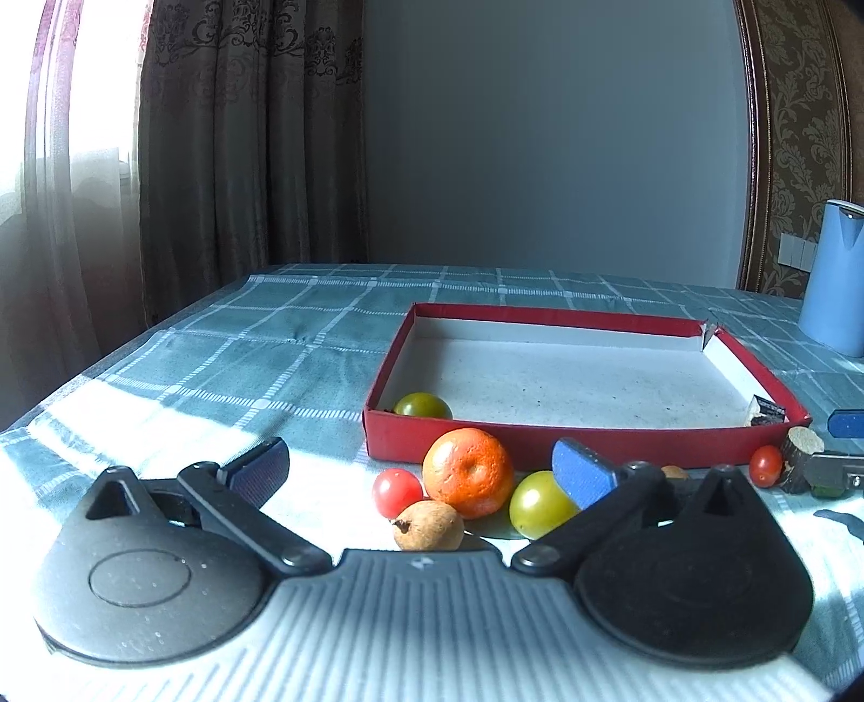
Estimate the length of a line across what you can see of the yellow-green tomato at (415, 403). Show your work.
Physical size ≈ 2.9 cm
Edges: (397, 402), (448, 406)
Size in pixels = sqrt((448 - 397)^2 + (406 - 402)^2) = 51 px
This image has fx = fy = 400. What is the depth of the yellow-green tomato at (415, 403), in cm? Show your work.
Depth = focal length * physical size / size in pixels = 400 * 2.9 / 51 = 22.7 cm
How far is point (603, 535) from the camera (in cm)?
6.6
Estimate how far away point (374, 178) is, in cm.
131.2
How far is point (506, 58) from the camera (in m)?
1.020
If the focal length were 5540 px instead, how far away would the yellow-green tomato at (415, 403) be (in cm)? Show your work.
Depth = focal length * physical size / size in pixels = 5540 * 2.9 / 51 = 315.0 cm
